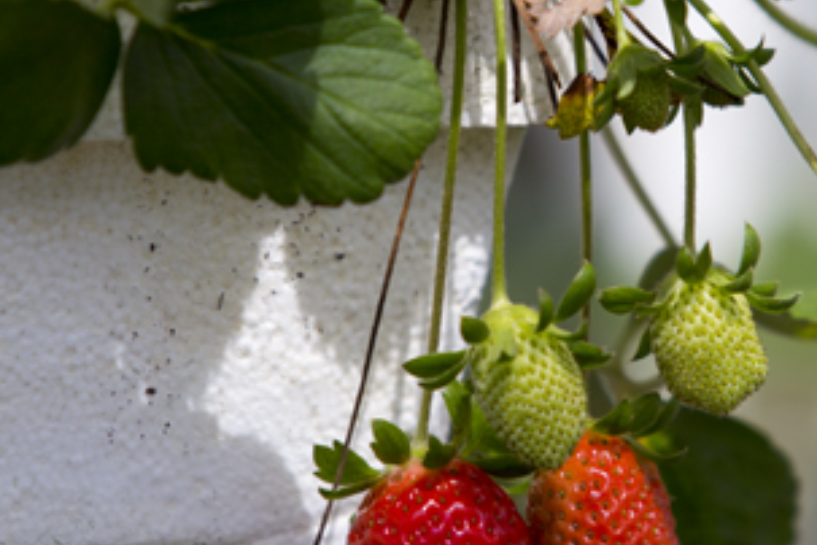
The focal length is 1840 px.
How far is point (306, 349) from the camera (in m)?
0.308
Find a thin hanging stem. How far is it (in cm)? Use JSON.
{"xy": [357, 411], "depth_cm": 29.9}
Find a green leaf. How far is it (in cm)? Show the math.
Position in the image: (284, 95)
Edges: (125, 90), (438, 103)
Span in the image = sqrt((438 - 125)^2 + (103 - 90)^2) = 313 px
Real span: about 4.4 cm
Depth = focal length * real span / span in the image = 1840 * 4.4 / 313 = 25.9 cm
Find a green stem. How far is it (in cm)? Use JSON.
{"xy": [500, 58], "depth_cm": 29.4}
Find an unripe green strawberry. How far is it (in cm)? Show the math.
Position in the image: (529, 387)
Edges: (497, 306), (559, 465)
Span in the image = sqrt((559 - 497)^2 + (465 - 306)^2) = 171 px
Real span: about 2.6 cm
Depth = focal length * real span / span in the image = 1840 * 2.6 / 171 = 28.0 cm
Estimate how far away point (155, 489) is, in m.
0.298
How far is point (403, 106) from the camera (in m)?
0.259
